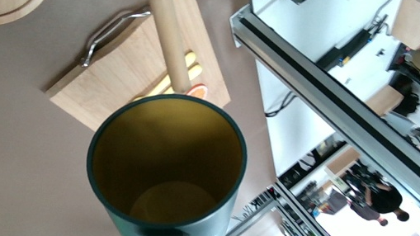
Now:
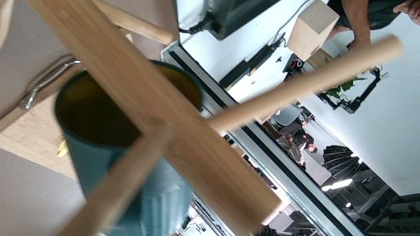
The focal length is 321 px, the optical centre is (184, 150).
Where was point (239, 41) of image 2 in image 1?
[327, 19]
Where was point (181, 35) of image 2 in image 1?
[253, 0]
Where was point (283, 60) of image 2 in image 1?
[386, 54]
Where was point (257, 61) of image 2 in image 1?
[351, 48]
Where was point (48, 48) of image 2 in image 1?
out of view
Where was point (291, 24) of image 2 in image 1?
[395, 3]
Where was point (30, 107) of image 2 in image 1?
[88, 64]
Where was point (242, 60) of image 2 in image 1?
[332, 47]
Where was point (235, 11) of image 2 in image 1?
out of view
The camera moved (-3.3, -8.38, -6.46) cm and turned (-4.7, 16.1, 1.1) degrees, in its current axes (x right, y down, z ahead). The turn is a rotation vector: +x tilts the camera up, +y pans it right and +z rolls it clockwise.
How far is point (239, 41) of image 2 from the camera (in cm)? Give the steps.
In image 1: (327, 19)
Lens distortion: small
Without the rotation = (327, 19) rotated by (4.7, -16.1, -1.1) degrees = (229, -3)
Shift in y = -3 − 41 = -44 px
Pixels from centre = -3 − 150 = -153 px
Depth = (focal length × move down − pixels from centre × move ahead) / shift = (321 × (-8.38) − (-153) × (-6.46)) / (-44) = (-2689.98 − 988.38) / (-44) = -3678.36 / (-44) = 83.6 cm
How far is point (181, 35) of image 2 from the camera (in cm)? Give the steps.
In image 1: (253, 0)
Lens distortion: small
Without the rotation = (253, 0) rotated by (4.7, -16.1, -1.1) degrees = (159, -31)
Shift in y = -31 − 35 = -66 px
Pixels from centre = -31 − 150 = -181 px
Depth = (focal length × move down − pixels from centre × move ahead) / shift = (321 × (-8.38) − (-181) × (-6.46)) / (-66) = (-2689.98 − 1169.26) / (-66) = -3859.24 / (-66) = 58.5 cm
